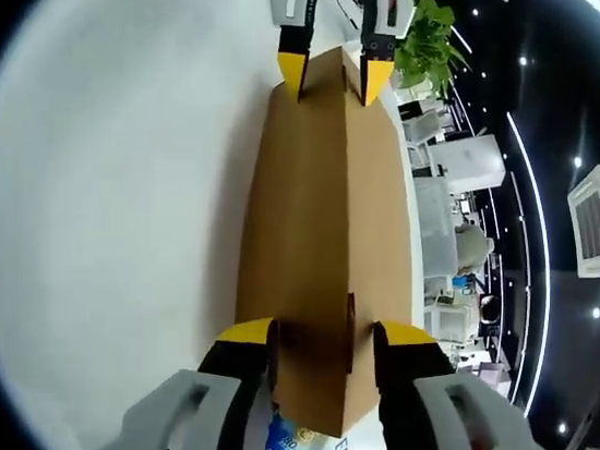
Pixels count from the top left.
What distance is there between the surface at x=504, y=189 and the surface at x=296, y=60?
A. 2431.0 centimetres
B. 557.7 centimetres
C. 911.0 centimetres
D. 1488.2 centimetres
B
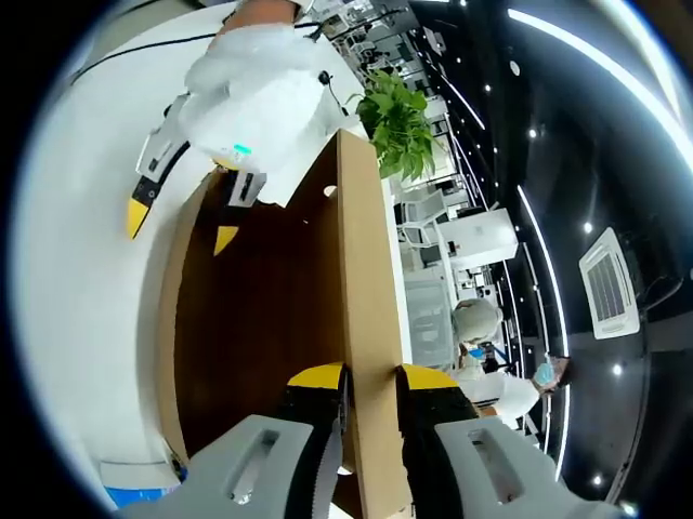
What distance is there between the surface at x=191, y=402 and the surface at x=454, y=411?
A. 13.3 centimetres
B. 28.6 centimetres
B
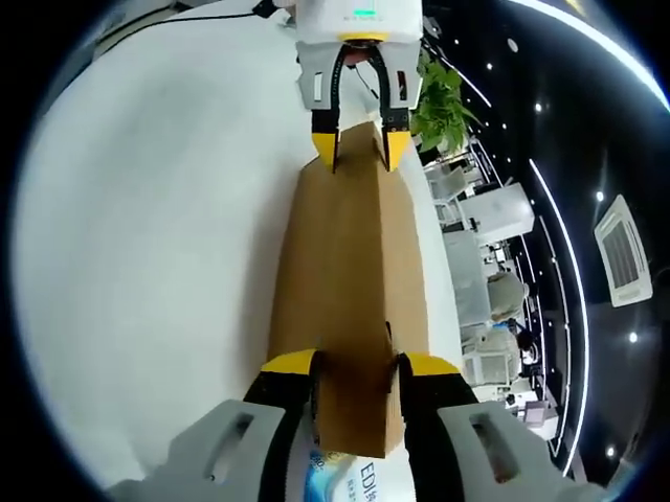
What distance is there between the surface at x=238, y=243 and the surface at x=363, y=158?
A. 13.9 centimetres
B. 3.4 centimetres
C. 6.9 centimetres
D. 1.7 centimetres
A
